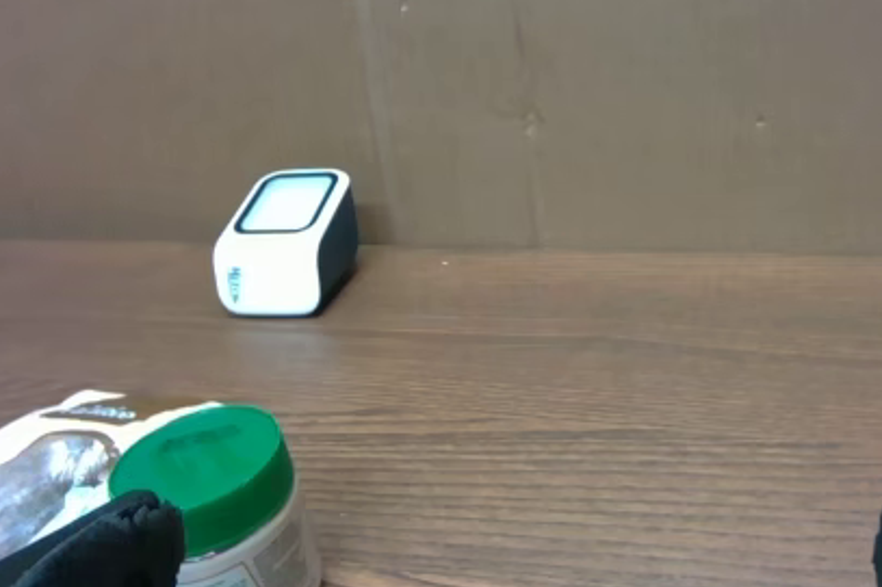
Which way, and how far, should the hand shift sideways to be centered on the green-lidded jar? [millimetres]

left 130 mm

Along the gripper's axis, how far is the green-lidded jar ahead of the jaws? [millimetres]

145 mm

